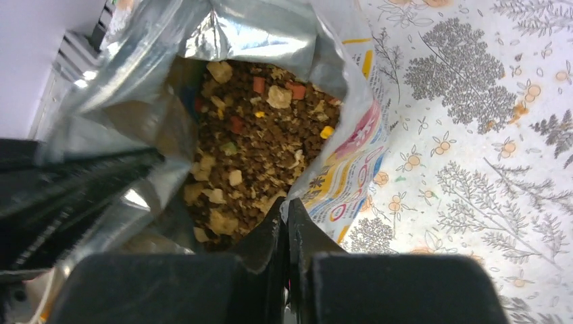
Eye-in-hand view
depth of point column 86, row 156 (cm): 13
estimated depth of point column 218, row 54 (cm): 11
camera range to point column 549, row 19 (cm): 28
